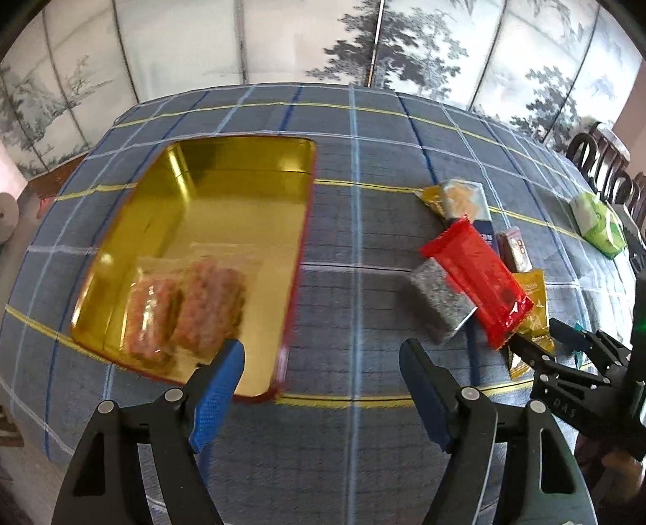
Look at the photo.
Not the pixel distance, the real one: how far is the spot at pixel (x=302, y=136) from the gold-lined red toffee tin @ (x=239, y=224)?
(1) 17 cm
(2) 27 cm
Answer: (1)
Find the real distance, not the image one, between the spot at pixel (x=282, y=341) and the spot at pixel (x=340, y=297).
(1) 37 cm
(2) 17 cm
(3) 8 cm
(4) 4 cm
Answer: (3)
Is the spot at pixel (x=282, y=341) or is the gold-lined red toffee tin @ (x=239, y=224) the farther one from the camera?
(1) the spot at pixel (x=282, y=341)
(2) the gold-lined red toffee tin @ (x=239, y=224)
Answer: (2)
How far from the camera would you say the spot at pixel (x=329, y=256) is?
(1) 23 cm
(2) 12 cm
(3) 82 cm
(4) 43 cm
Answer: (1)
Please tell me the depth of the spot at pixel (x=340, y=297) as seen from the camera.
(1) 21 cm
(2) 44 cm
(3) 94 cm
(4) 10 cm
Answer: (1)
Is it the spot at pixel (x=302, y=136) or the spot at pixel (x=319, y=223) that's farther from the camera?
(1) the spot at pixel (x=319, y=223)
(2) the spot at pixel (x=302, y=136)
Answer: (2)
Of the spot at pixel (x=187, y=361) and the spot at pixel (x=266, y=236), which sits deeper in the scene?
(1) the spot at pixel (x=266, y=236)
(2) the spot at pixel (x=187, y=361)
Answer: (1)
